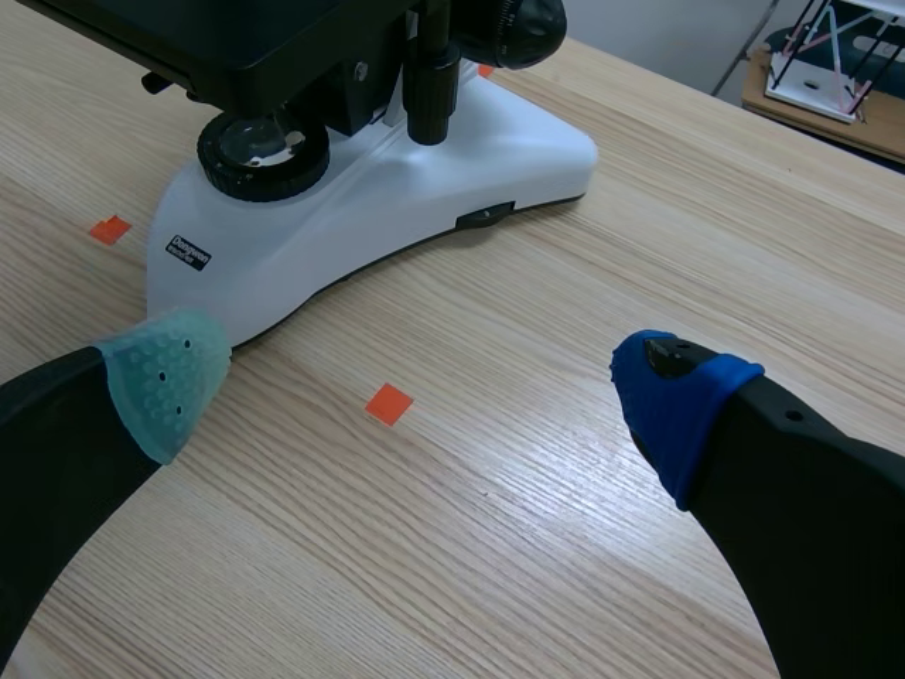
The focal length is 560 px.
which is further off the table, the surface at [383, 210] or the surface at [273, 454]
the surface at [383, 210]
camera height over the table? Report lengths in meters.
0.279 m
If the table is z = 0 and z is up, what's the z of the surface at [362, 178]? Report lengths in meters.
0.067 m
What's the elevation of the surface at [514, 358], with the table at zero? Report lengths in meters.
0.000 m
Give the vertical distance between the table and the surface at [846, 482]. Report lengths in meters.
0.217 m
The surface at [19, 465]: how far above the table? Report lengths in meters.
0.200 m
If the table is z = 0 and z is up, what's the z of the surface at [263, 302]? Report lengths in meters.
0.036 m
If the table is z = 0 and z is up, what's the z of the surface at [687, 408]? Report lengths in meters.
0.194 m
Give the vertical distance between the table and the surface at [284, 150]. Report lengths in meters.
0.084 m
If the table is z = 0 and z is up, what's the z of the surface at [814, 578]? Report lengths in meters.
0.205 m
